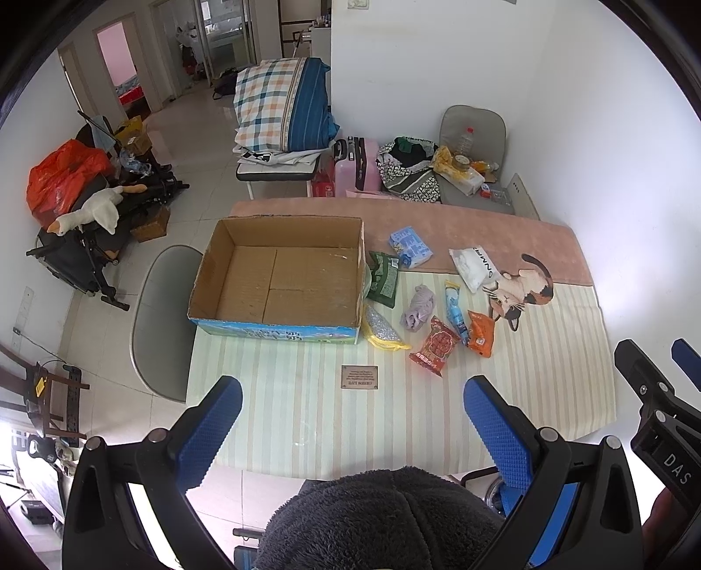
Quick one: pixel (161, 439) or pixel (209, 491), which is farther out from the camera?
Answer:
pixel (209, 491)
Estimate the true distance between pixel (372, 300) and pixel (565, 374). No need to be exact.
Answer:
568 millimetres
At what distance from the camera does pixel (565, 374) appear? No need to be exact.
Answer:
526 millimetres
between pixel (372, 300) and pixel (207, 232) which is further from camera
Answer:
pixel (207, 232)
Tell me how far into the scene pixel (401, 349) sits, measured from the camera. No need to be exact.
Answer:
559 millimetres
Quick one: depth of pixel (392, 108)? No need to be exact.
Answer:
1107 millimetres
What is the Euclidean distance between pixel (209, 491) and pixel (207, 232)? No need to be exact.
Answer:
1561 millimetres
